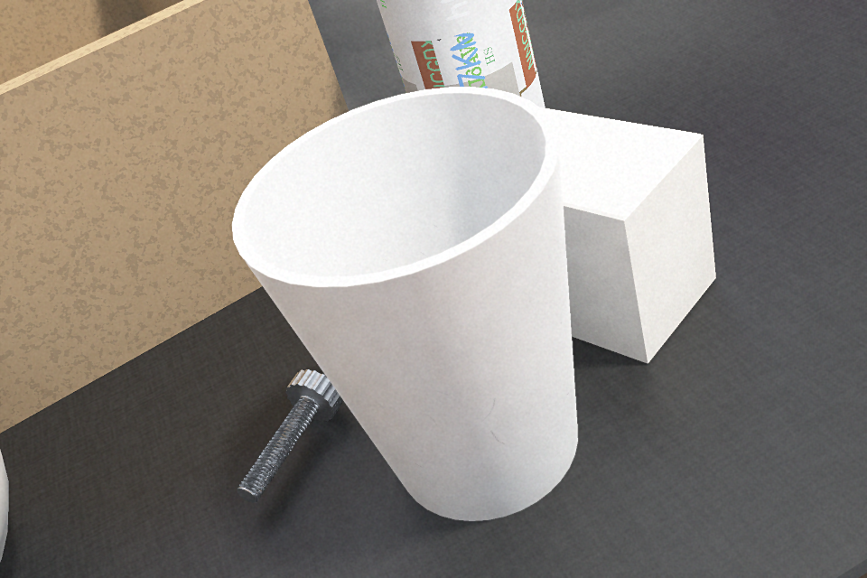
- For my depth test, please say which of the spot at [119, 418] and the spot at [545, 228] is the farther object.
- The spot at [119, 418].
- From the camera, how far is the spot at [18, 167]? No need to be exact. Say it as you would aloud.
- Thirty-two centimetres.
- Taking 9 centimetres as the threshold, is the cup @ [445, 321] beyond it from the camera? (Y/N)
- Y.
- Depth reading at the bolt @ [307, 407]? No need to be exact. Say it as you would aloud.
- Thirty centimetres.
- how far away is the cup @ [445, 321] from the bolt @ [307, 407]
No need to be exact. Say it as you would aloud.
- Twelve centimetres.
